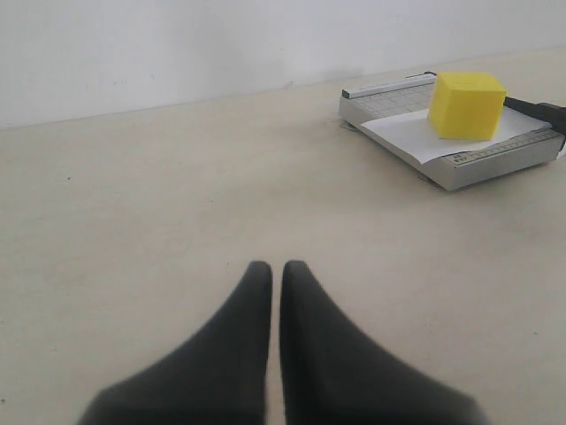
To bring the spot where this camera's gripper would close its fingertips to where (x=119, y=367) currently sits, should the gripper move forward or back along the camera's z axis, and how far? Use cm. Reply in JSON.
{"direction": "forward", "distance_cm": 17.4}

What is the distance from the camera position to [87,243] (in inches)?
15.74

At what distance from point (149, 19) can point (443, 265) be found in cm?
48.8

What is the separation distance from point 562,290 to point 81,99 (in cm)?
61.1

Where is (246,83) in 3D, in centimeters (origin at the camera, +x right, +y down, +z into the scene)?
(-5.0, -18.0, 70.1)

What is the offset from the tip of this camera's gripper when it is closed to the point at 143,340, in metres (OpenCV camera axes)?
(-0.097, 0.079, 0.192)

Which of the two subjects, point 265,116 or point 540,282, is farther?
point 265,116

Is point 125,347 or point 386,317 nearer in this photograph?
point 125,347

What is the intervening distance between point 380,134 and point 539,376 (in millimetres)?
297

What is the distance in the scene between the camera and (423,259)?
1.273 ft

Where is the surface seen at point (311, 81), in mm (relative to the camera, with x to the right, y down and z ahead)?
(62, -198, 751)

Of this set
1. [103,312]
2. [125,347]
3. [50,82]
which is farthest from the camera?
[50,82]

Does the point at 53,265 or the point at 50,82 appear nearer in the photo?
the point at 53,265

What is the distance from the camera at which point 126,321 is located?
327 mm

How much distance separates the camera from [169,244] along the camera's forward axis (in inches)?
15.71

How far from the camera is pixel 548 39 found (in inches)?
37.15

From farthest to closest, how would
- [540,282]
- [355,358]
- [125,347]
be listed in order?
[540,282]
[125,347]
[355,358]

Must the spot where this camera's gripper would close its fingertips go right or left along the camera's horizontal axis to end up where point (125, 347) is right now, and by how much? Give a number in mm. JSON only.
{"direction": "left", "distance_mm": 109}

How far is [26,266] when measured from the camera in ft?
1.229

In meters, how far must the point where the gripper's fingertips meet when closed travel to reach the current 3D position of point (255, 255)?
0.270

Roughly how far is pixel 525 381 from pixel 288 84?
0.564m

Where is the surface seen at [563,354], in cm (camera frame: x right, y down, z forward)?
(20.6, 11.6, 30.8)

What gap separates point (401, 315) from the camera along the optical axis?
1.101ft

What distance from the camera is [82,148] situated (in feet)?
1.797

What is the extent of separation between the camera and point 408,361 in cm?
30.1

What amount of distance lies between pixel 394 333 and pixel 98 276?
0.247 metres

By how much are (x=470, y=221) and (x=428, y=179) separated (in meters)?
0.079
